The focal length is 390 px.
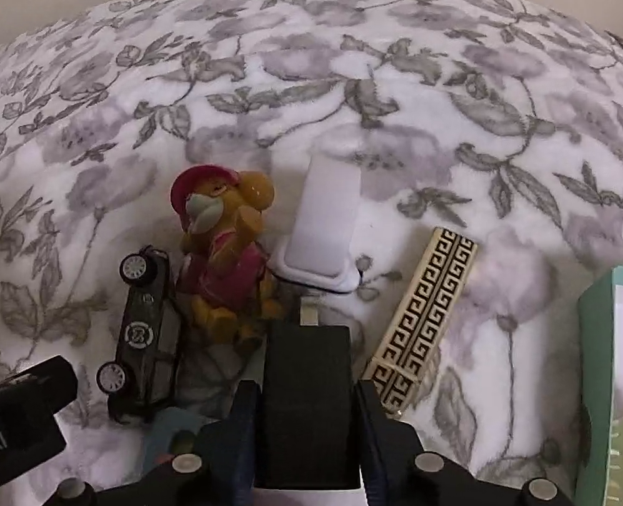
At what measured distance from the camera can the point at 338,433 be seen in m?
0.100

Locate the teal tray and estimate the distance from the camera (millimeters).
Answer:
(593, 363), 120 millimeters

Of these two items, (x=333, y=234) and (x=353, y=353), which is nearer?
(x=333, y=234)

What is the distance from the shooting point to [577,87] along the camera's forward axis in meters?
0.221

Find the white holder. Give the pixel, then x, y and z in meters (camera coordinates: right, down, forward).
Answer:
(325, 232), at (0.004, -0.006, 0.122)

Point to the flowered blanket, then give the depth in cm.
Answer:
[430,70], 22.7 cm

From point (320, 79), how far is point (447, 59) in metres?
0.094

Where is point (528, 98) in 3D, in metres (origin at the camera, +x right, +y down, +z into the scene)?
(0.144, -0.107, 0.213)

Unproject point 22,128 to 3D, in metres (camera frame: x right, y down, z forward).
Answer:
(-0.259, -0.122, 0.264)

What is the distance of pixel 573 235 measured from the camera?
6.44 inches

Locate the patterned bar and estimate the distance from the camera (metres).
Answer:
(423, 319), 0.138 metres

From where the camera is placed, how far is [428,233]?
0.170m

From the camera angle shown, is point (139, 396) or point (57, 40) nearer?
point (139, 396)

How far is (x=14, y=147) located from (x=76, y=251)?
17.3 cm

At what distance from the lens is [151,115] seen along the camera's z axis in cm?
23.2

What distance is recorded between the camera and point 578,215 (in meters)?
0.169

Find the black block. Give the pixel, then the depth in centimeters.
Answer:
(307, 402), 10.5 centimeters

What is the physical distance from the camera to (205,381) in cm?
14.6

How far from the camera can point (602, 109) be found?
8.25 inches

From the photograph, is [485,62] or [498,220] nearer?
[498,220]

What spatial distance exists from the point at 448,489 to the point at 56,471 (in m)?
0.168

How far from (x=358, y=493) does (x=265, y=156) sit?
6.59 inches

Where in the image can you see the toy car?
(144,339)
